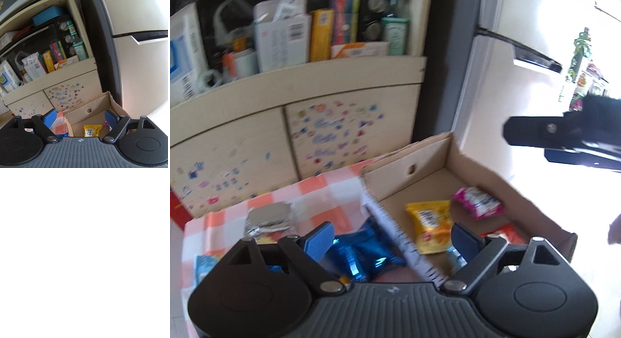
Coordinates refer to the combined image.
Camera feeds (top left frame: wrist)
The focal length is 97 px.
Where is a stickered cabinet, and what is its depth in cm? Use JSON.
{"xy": [62, 95], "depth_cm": 46.3}
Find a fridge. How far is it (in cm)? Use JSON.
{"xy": [141, 64], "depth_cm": 33.3}
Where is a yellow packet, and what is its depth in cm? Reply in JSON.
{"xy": [92, 130], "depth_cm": 31.0}
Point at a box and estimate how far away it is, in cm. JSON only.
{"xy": [96, 102], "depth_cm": 36.0}
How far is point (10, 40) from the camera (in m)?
0.36
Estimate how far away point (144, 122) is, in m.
0.07
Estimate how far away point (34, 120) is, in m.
0.08
